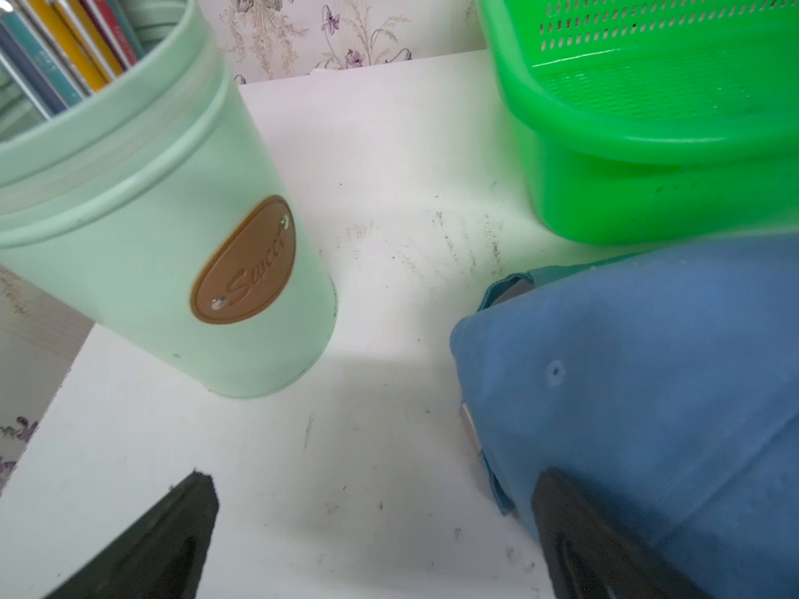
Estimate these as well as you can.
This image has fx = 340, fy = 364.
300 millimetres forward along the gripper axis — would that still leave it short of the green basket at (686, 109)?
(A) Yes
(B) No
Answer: B
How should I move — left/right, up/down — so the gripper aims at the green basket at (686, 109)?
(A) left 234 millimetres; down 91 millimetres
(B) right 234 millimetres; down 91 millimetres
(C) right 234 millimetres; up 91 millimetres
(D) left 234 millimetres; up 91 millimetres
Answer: C
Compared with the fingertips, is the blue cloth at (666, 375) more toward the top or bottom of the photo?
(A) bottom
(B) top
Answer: B
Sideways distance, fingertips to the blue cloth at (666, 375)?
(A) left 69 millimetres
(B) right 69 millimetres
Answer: B
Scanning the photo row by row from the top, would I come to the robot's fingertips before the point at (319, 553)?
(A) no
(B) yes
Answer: B
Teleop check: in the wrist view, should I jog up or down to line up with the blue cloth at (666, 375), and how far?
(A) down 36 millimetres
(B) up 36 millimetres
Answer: B
